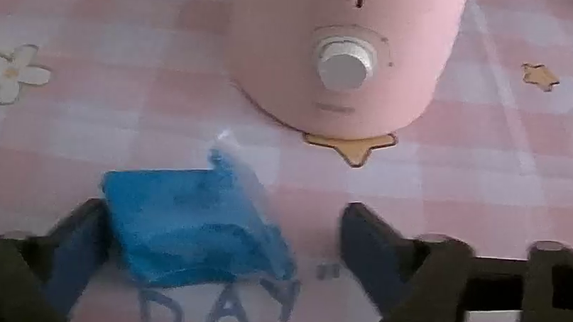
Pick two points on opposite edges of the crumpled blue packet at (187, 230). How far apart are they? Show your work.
Actual size: about 4.3 cm
Opposite edges: (119, 248), (266, 210)
Apparent size = sqrt((266 - 119)^2 + (248 - 210)^2) = 152 px
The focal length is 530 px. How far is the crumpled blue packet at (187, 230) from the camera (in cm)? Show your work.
Depth = focal length * actual size / apparent size = 530 * 4.3 / 152 = 15.0 cm
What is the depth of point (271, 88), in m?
0.192
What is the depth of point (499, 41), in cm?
24.3
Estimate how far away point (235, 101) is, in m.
0.208
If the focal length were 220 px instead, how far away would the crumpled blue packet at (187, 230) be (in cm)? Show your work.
Depth = focal length * actual size / apparent size = 220 * 4.3 / 152 = 6.2 cm
